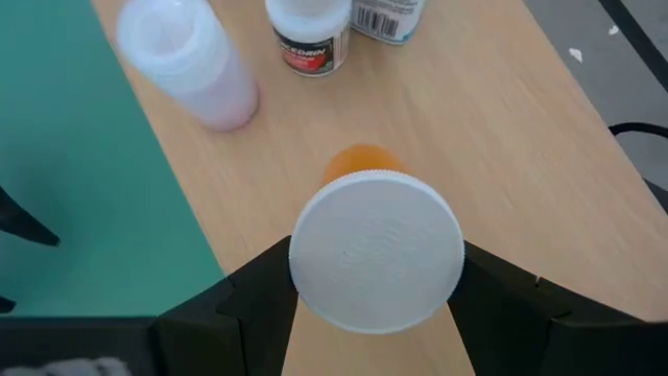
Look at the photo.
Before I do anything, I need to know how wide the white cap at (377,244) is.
4.5 centimetres

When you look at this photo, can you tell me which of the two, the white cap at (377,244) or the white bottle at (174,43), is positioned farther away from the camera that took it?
the white bottle

